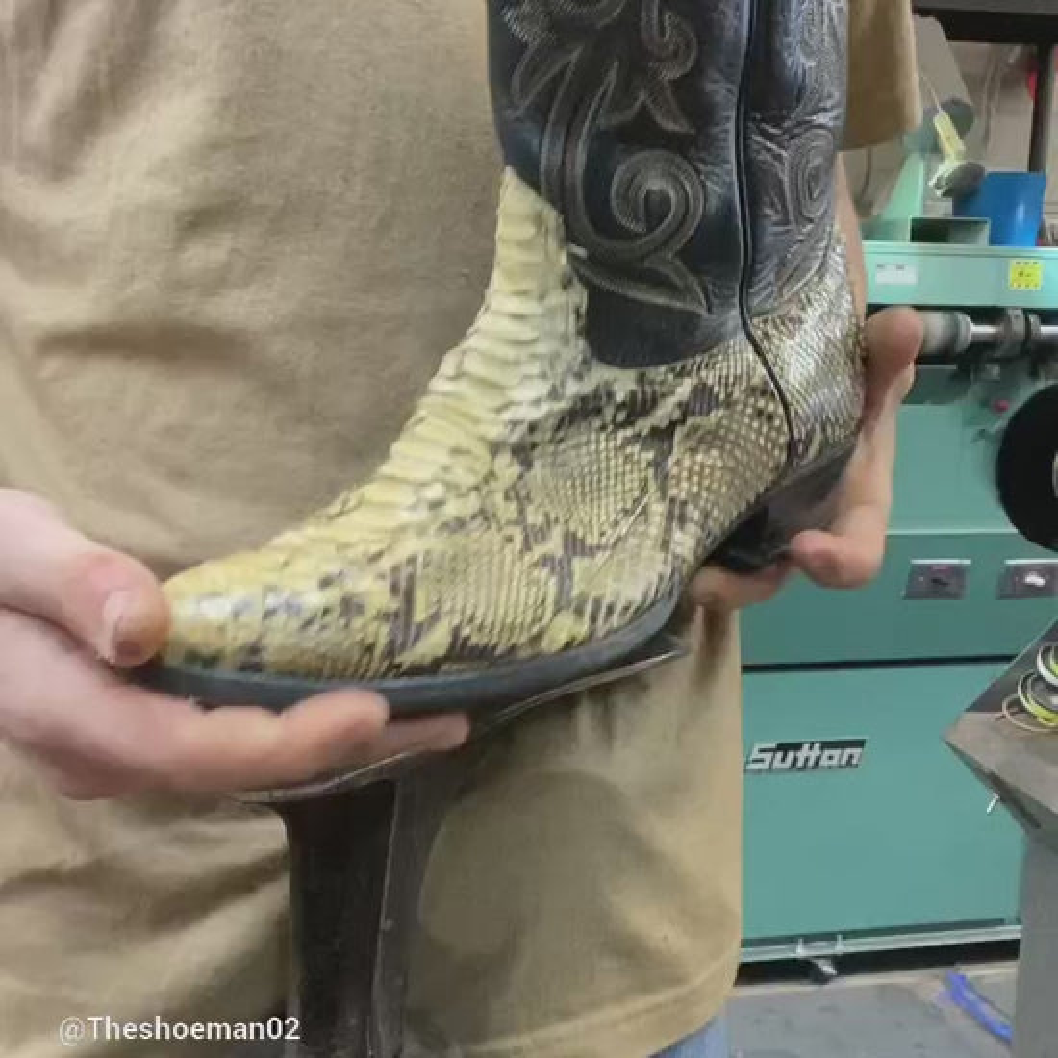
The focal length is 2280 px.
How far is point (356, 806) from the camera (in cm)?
92.6
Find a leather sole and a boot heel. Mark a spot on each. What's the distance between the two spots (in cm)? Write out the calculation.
Leather sole: pixel (533, 672), depth ≈ 89.1 cm
Boot heel: pixel (785, 516), depth ≈ 103.1 cm
Offset in the image plane ≈ 13.0 cm
Depth offset = 103.1 - 89.1 = 14.0 cm
Straight-line distance = sqrt(offset in the image plane^2 + depth offset^2) = sqrt(13.0^2 + 14.0^2) = 19.1 cm
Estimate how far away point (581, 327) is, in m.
0.928
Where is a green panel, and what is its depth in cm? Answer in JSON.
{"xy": [872, 808], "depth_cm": 279.8}
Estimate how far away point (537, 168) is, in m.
0.907
